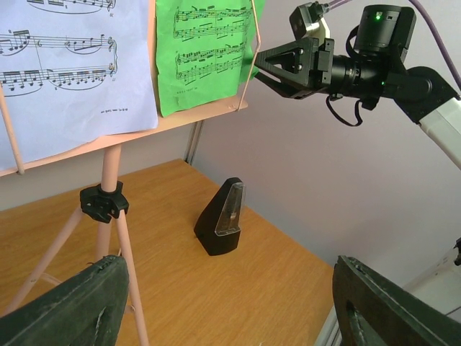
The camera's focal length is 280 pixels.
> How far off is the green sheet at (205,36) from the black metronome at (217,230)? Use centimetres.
Approx. 49.9 cm.
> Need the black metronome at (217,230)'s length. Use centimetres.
Approx. 18.6 cm.
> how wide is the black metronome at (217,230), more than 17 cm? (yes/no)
No.
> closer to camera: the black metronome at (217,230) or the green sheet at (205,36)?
The green sheet.
